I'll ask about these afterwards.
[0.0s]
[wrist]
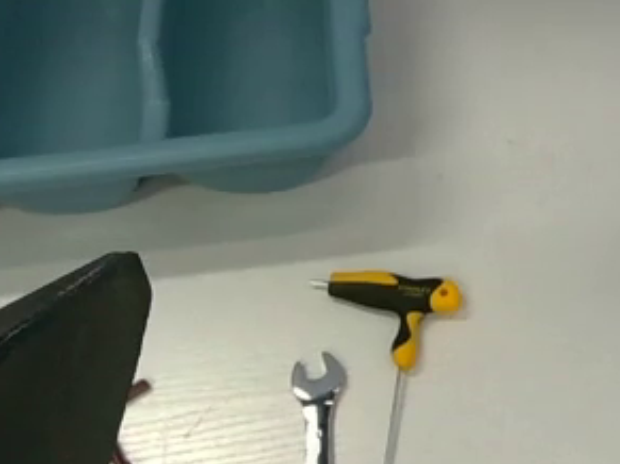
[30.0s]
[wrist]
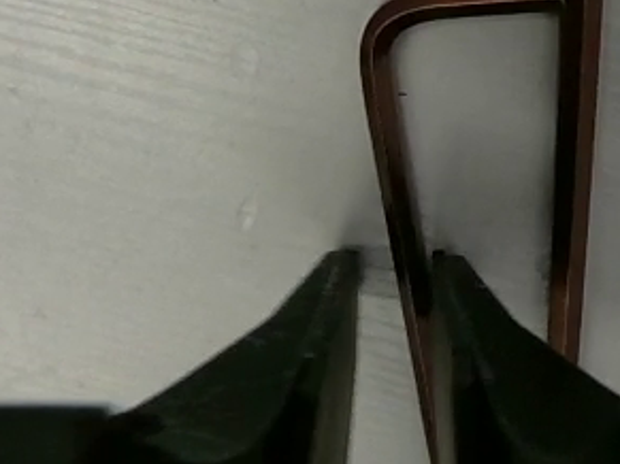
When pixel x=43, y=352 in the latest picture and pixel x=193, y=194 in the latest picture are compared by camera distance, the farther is pixel x=43, y=352 in the latest picture.
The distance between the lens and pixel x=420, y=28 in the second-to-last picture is 0.593 meters.
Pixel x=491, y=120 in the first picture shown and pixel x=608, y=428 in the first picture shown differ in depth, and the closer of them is pixel x=608, y=428 in the first picture shown.
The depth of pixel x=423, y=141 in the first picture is 0.545 meters.
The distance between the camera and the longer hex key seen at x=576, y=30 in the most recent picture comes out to 0.117 meters.
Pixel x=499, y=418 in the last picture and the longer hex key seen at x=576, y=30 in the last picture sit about 0.066 meters from each other.
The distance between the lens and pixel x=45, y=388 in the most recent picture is 0.175 meters.
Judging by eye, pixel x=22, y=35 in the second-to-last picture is 0.617 meters from the camera.
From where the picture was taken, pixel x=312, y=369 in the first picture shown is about 0.483 meters away.
